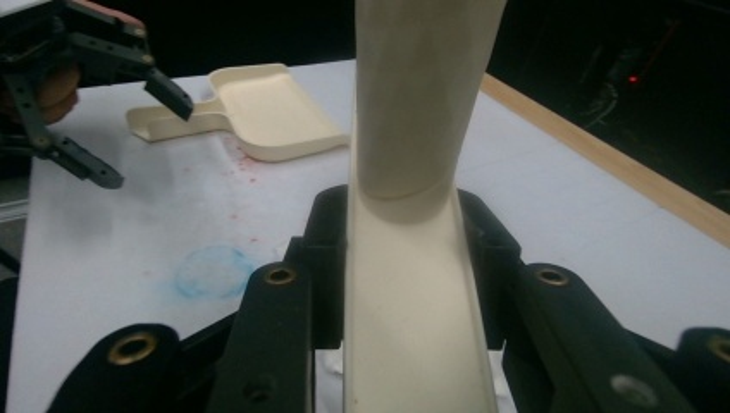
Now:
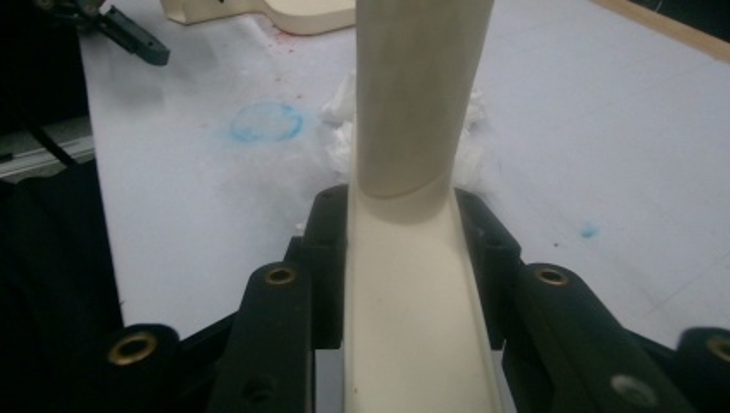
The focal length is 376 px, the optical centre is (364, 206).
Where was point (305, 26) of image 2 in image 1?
[270, 154]
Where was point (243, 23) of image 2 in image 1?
[209, 142]
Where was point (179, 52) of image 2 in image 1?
[138, 173]
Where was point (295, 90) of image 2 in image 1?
[250, 230]
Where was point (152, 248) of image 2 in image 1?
out of view
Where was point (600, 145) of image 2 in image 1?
hidden
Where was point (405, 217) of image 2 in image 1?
moved
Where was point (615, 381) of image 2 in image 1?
on the gripper
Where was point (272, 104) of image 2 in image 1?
[224, 247]
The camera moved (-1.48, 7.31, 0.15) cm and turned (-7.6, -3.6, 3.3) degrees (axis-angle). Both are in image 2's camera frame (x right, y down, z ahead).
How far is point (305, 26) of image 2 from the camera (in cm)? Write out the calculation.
In image 1: (270, 154)
Lens distortion: small
With the camera's turn undone = (270, 154) rotated by (7.6, 3.6, -3.3) degrees = (288, 108)
Parallax in y = 108 - 26 = 82 px
Pixels from centre = 108 - 206 = -98 px
Depth = (focal length · move down - pixels from centre · move ahead) / parallax = (376 · 7.31 - (-98) · 0.15) / 82 = (2748.56 - (-14.7)) / 82 = 2763.26 / 82 = 33.7 cm
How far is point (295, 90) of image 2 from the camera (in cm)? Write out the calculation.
In image 1: (250, 230)
Lens distortion: small
With the camera's turn undone = (250, 230) rotated by (7.6, 3.6, -3.3) degrees = (276, 186)
Parallax in y = 186 - 90 = 96 px
Pixels from centre = 186 - 206 = -20 px
Depth = (focal length · move down - pixels from centre · move ahead) / parallax = (376 · 7.31 - (-20) · 0.15) / 96 = (2748.56 - (-3)) / 96 = 2751.56 / 96 = 28.7 cm
